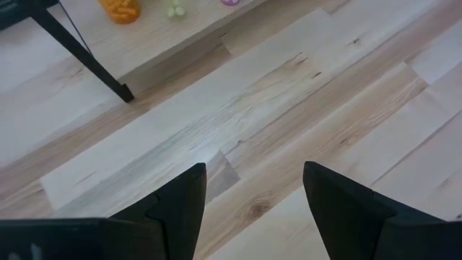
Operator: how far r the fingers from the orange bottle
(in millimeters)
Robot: 252 millimetres
